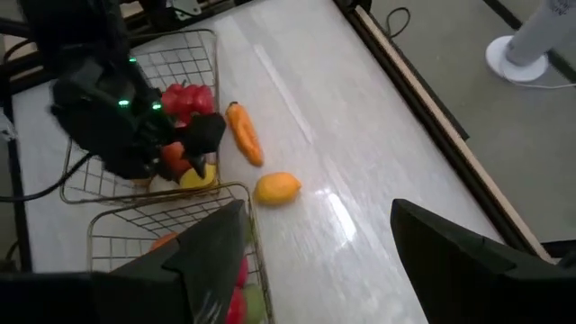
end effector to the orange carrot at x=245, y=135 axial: 41.3 cm
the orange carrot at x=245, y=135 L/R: Left
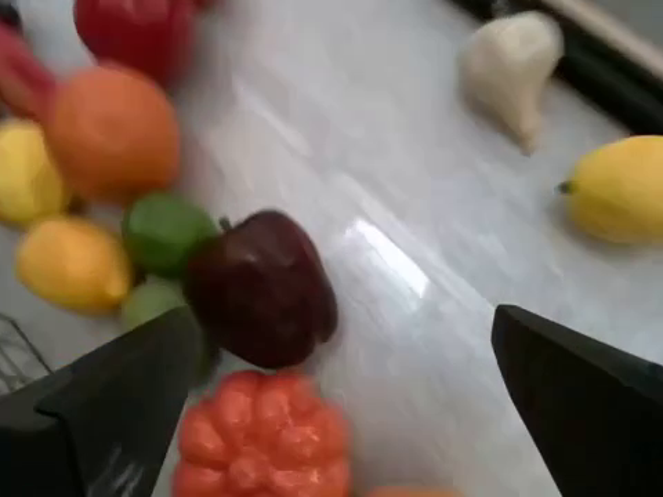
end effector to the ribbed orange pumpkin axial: 5.3 cm
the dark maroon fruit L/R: Left
